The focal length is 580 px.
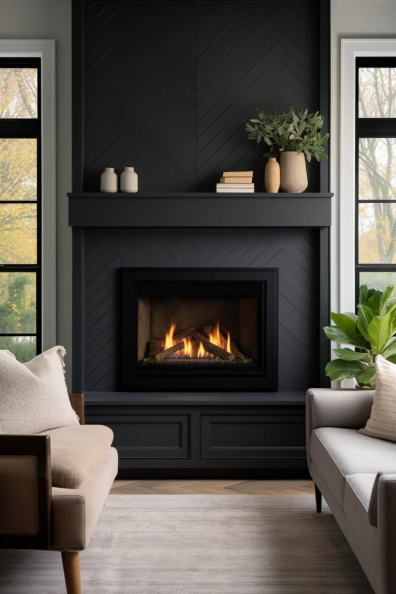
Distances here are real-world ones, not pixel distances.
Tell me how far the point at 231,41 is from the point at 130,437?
8.72 ft

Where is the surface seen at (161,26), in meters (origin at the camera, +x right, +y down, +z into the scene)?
(-0.24, -1.78, 3.80)

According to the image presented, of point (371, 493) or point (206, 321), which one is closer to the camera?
point (371, 493)

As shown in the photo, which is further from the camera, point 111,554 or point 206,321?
point 206,321

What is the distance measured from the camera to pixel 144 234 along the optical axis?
3.89 m

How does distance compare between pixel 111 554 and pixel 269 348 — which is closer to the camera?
pixel 111 554

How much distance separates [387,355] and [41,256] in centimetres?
238

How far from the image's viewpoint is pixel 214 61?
382 cm

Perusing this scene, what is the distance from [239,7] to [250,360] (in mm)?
2360

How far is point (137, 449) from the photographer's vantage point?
11.9ft

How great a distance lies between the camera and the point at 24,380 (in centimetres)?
259

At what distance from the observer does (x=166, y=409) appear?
11.9ft

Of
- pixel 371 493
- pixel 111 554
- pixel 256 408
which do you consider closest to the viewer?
pixel 371 493

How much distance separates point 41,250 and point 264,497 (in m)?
2.20

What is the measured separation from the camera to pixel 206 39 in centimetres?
381

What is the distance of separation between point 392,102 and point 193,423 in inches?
103

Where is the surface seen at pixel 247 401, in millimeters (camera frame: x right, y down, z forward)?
(312, 652, 3611)

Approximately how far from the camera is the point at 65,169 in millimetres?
3988

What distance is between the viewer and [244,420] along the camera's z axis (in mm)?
3637

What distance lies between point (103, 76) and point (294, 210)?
60.7 inches

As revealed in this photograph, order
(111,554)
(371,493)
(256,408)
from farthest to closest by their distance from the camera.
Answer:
(256,408)
(111,554)
(371,493)

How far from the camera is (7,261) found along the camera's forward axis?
4117 millimetres

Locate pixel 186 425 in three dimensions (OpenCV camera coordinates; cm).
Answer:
(-7, 81, 363)
